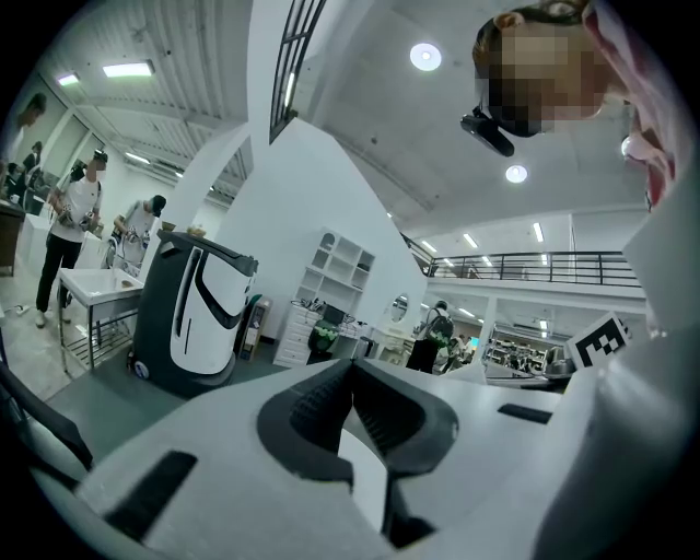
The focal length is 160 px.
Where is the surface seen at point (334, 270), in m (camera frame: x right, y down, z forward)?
(-0.218, -0.107, 2.393)

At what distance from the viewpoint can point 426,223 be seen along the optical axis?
658.4 cm

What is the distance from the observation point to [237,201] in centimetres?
192.3

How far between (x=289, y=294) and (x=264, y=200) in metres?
1.398

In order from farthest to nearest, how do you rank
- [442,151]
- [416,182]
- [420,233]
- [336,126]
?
[420,233]
[416,182]
[336,126]
[442,151]

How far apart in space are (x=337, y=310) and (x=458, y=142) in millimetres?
5471

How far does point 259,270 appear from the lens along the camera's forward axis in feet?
6.812

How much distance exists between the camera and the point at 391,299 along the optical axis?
3.019 metres

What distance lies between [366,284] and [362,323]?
2.162ft

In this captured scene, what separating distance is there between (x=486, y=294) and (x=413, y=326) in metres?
2.377

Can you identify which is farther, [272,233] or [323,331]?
[272,233]

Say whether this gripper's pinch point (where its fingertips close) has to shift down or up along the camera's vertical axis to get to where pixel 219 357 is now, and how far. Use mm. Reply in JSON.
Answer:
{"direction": "down", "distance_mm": 472}

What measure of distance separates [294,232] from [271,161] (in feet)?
3.981

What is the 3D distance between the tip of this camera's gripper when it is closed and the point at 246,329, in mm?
1787

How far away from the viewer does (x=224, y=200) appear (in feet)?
12.095

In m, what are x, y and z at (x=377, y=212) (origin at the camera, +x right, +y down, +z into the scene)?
(0.524, -1.188, 2.845)

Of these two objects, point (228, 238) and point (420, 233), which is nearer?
point (228, 238)

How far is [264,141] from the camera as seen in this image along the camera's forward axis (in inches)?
69.06

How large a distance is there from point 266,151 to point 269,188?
67.4cm

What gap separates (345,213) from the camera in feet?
8.398

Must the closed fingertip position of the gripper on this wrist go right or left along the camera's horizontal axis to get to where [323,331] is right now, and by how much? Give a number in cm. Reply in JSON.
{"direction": "left", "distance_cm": 30.1}

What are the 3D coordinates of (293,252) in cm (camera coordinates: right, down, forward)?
(-78.5, -36.8, 225.2)

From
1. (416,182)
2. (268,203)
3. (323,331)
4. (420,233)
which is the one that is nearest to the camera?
(323,331)

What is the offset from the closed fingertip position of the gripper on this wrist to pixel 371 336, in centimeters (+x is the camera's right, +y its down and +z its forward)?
(39.2, 99.7, 273.4)

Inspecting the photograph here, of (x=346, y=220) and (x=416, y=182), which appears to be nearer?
(x=346, y=220)

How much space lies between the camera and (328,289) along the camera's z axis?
2410mm

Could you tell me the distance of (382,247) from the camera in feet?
9.453
